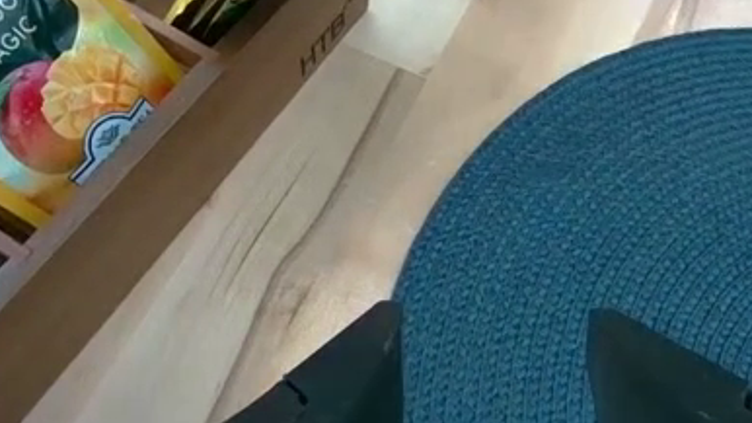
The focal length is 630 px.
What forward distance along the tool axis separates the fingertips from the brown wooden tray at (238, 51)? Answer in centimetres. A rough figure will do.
About 11 cm.

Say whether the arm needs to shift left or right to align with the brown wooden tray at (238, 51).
Left.

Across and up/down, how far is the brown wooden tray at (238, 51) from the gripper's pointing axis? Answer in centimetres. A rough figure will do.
Left by 8 cm, up by 4 cm.

